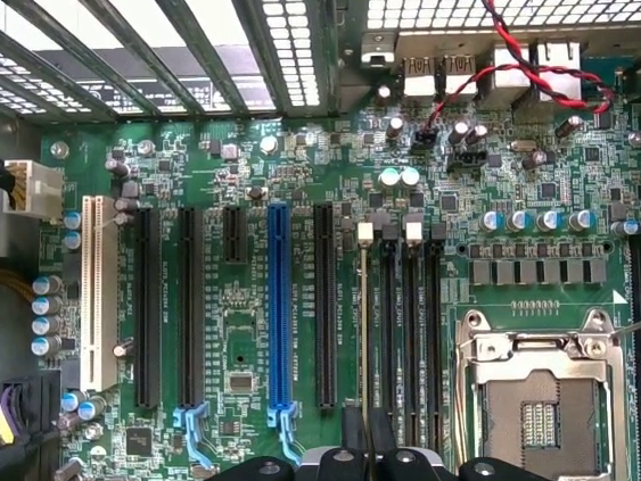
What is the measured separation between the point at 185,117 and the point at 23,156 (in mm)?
78

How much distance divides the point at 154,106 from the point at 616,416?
251mm

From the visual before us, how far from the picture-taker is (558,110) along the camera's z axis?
19.1 centimetres

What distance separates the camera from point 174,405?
206mm

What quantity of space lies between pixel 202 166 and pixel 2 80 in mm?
81

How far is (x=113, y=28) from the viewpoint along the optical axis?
0.455 ft

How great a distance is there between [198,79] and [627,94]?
7.95 inches

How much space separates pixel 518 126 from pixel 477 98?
0.03 meters

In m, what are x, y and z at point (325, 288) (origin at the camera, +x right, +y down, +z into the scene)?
(0.002, 0.022, 0.202)

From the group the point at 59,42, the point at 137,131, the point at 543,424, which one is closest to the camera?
the point at 59,42

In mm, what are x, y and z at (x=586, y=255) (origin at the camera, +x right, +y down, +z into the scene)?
(122, 7, 201)

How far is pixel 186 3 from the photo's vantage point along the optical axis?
12.7 cm

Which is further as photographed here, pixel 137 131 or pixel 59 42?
pixel 137 131

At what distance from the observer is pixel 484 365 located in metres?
0.20

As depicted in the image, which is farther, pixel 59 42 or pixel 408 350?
pixel 408 350

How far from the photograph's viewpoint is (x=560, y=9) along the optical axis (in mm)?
162

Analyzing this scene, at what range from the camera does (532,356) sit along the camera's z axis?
0.643 feet

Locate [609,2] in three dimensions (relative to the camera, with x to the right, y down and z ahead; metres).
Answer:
(0.104, -0.085, 0.159)

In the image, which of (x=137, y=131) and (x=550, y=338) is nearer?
(x=550, y=338)

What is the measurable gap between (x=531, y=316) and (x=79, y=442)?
0.712ft

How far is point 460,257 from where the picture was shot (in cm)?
20.5

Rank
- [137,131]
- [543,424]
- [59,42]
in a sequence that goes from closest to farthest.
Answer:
[59,42] → [543,424] → [137,131]

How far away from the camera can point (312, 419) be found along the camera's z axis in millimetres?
203
